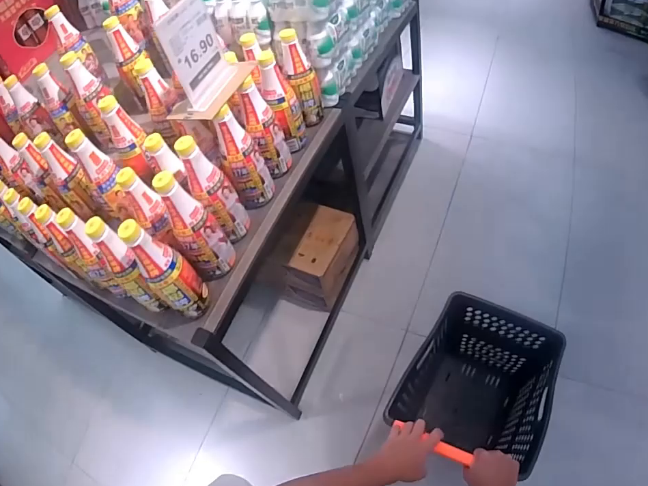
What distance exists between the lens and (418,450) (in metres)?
0.62

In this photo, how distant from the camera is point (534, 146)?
202.1 centimetres

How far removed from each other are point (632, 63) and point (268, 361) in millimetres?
3175

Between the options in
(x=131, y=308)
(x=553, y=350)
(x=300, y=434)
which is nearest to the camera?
(x=131, y=308)

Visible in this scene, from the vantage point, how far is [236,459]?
60.37 inches

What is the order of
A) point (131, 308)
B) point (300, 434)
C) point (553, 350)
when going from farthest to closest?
point (300, 434) > point (553, 350) > point (131, 308)

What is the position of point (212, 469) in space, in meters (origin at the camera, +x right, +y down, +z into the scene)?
(-0.479, 0.942, 1.547)

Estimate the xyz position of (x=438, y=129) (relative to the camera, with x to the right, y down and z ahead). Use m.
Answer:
(0.668, -0.678, 2.384)

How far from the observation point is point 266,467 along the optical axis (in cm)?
153.0

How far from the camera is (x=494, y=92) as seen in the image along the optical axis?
2340mm

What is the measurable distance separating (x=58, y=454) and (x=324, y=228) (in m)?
1.67

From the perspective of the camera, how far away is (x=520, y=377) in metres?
1.34

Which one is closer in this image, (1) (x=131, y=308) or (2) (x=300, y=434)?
(1) (x=131, y=308)

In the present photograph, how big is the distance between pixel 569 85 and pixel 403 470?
8.101 ft

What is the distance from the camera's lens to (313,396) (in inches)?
61.92

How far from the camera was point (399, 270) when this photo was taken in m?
1.82

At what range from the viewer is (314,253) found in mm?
1538

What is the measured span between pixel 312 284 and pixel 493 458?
1033mm

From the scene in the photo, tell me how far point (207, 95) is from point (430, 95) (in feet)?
7.02

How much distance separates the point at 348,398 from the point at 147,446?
2.959 ft

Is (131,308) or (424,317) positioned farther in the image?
(424,317)

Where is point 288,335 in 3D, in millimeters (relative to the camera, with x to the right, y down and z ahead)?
(-148, 388, 1748)
